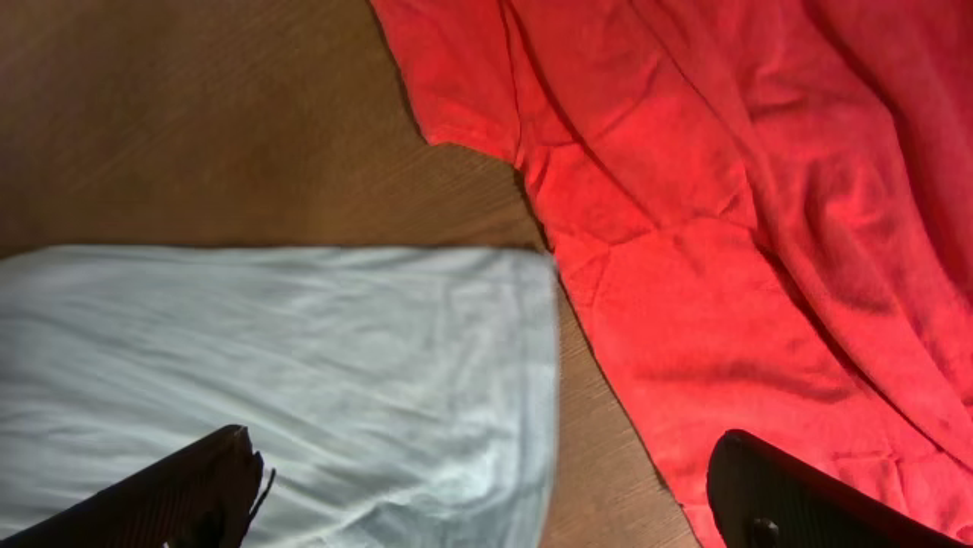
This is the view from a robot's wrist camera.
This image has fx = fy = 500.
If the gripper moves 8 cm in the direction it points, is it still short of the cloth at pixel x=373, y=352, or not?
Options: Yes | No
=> Yes
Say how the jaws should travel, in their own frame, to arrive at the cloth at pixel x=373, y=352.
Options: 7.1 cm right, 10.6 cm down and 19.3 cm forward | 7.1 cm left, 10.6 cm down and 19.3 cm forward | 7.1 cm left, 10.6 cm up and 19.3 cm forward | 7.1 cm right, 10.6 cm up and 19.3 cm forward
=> 7.1 cm left, 10.6 cm down and 19.3 cm forward
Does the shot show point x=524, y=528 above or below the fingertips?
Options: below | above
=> below
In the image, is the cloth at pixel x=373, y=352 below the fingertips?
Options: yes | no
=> no
